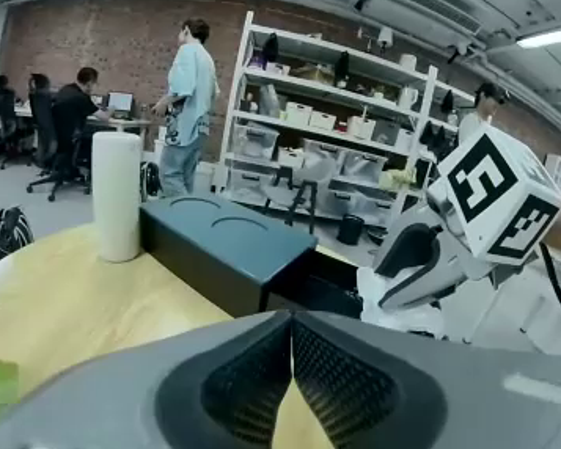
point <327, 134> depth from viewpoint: 2.3 m
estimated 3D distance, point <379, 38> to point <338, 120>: 1.0 m
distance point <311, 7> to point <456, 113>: 2.2 m
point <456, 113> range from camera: 2.3 m
